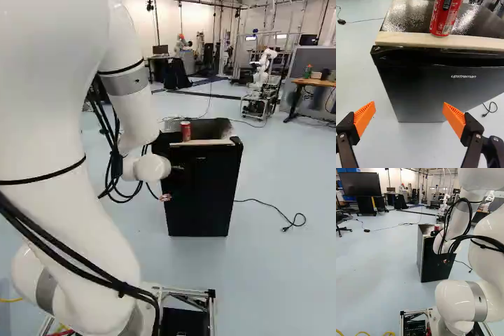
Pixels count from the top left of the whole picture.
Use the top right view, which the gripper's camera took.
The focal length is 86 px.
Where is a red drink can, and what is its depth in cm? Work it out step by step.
Pixel: (446, 17)
Endpoints: (433, 12), (456, 17)
Apparent size = √((456 − 433)² + (17 − 12)²) = 24 px
Real size ≈ 5.3 cm
Distance = focal length × real size / apparent size = 86 × 5.3 / 24 = 19.0 cm
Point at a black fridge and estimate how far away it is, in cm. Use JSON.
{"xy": [417, 89], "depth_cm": 31.2}
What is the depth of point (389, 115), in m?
0.849
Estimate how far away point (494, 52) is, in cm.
21.4
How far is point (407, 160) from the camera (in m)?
0.671
